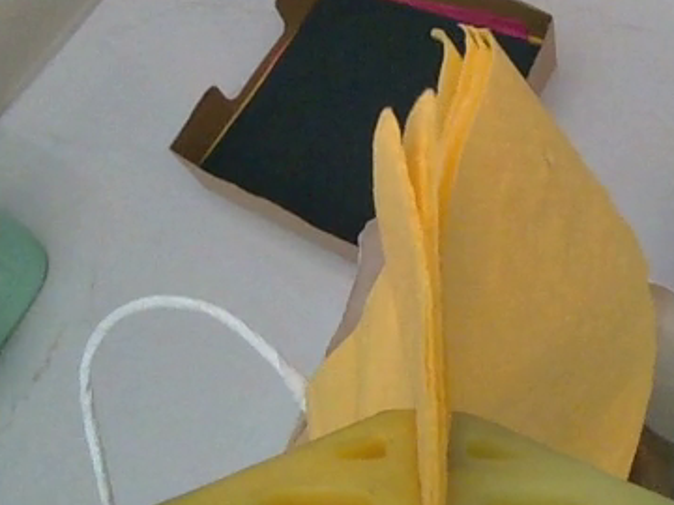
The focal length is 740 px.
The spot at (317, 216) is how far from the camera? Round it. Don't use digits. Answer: Fifty-three centimetres
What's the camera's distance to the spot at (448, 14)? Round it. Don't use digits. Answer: Fifty-five centimetres
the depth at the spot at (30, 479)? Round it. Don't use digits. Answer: Fifty-four centimetres
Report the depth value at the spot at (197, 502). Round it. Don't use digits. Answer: Seven centimetres
